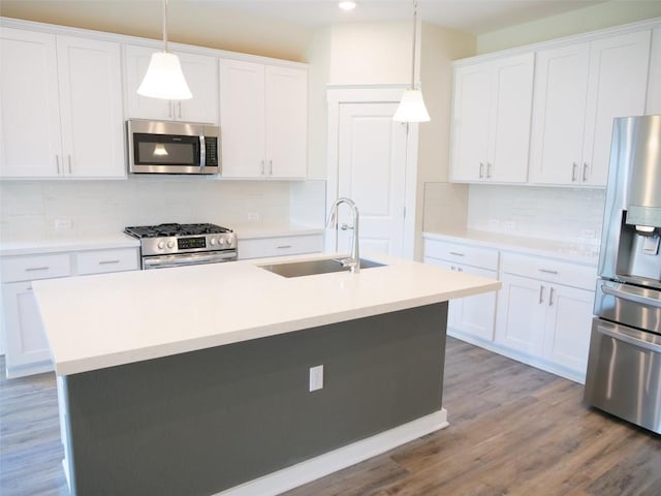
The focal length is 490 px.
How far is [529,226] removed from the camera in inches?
174

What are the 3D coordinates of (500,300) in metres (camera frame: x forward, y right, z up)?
(3.99, 1.40, -0.43)

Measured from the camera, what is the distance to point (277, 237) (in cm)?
444

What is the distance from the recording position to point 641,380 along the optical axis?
9.36ft

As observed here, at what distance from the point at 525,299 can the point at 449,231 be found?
3.44ft

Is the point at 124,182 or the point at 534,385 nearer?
the point at 534,385

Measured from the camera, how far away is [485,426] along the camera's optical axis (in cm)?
291

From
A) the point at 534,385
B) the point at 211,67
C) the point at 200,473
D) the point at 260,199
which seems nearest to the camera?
the point at 200,473

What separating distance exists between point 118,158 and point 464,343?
10.8 ft

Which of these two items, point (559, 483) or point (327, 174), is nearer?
point (559, 483)

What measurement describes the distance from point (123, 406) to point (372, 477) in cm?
126

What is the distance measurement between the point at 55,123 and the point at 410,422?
125 inches

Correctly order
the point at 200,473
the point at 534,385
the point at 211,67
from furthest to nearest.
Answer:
1. the point at 211,67
2. the point at 534,385
3. the point at 200,473

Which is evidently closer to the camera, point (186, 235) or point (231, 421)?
point (231, 421)

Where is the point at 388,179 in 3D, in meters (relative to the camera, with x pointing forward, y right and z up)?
(4.47, 0.54, 0.63)

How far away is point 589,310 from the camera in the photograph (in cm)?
339

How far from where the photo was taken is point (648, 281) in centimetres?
284

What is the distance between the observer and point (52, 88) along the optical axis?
347 cm

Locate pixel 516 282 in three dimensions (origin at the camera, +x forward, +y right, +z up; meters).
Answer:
(3.84, 1.48, -0.27)

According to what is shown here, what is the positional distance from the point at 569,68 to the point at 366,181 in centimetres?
185

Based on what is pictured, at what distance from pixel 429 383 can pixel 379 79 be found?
8.98 feet

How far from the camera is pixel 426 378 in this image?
2.82 metres

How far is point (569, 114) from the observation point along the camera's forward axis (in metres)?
3.71
